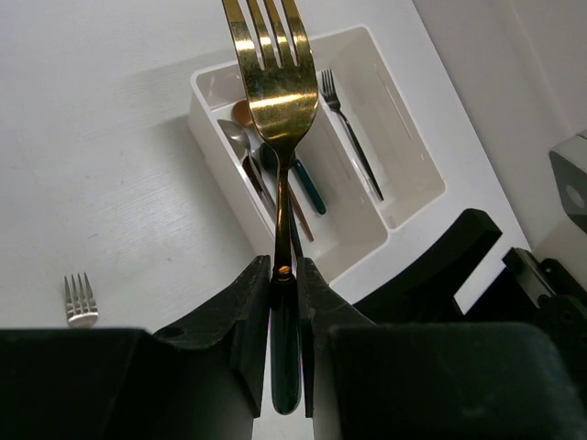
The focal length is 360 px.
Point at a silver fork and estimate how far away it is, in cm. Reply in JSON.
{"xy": [80, 302], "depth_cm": 35.9}
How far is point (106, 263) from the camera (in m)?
0.377
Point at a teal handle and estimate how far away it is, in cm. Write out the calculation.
Location: (286, 371)
Endpoints: (283, 283), (287, 414)
Size in pixels = sqrt((287 - 283)**2 + (414 - 283)**2) = 131 px
Real size ~ 4.6 cm
Distance from the camera = focal length * real size / size in pixels = 360 * 4.6 / 131 = 12.6 cm
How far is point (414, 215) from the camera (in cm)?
47.5
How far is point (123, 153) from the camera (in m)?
0.404
